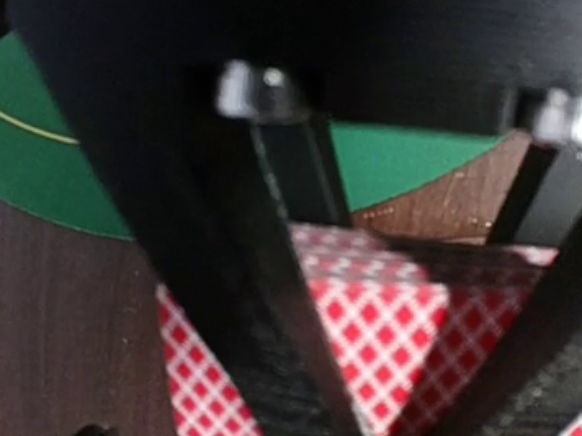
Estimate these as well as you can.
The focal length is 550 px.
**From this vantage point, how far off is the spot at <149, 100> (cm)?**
3.4 cm.

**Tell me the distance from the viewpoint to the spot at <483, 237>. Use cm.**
It's roughly 19.1 cm from the lens.

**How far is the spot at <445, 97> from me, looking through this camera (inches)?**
It's about 1.3 in away.

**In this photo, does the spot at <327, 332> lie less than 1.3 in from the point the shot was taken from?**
No.

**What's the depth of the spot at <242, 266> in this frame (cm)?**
4.3 cm.

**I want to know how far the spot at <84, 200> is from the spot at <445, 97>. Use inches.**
Roughly 8.4 in in a straight line.

